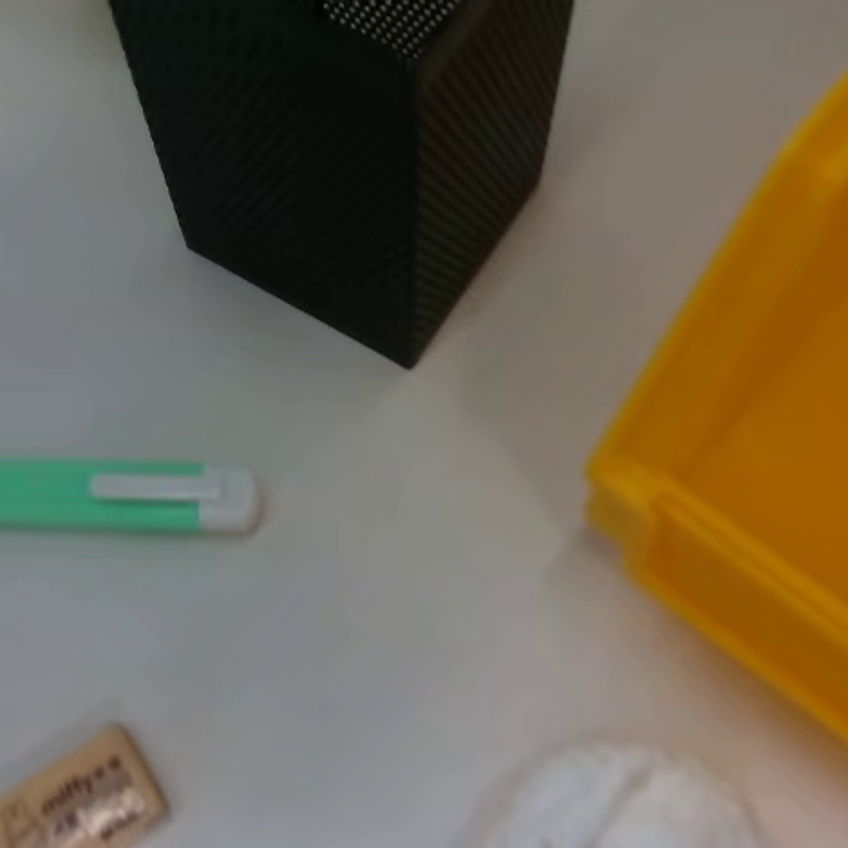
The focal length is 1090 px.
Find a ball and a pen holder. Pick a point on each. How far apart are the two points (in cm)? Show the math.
Ball: pixel (617, 814), depth ≈ 22.9 cm
Pen holder: pixel (362, 165), depth ≈ 21.6 cm
Gap across the image ≈ 14.2 cm
Depth gap = 22.9 - 21.6 = 1.3 cm
Distance = √(gap across the image² + depth gap²) = √(14.2² + 1.3²) = 14.3 cm
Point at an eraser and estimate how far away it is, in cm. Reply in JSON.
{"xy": [76, 796], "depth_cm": 22.5}
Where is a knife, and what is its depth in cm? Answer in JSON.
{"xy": [40, 492], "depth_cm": 25.7}
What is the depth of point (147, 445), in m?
0.273
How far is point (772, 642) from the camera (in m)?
0.215
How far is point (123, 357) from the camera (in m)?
0.283
